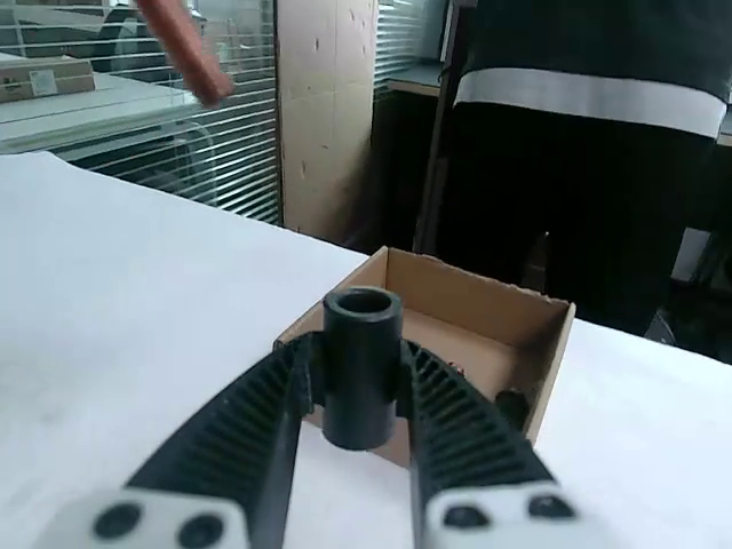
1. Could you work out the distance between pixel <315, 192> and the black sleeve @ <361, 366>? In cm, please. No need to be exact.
121 cm or so.
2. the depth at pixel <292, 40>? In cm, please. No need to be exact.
It's roughly 108 cm from the lens.
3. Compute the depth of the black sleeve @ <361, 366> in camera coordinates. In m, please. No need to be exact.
Around 0.12 m.
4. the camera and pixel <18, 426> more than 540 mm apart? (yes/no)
No
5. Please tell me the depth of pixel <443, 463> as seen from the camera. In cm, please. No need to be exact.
It's roughly 9 cm from the lens.
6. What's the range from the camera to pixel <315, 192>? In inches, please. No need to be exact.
Roughly 51 in from the viewpoint.
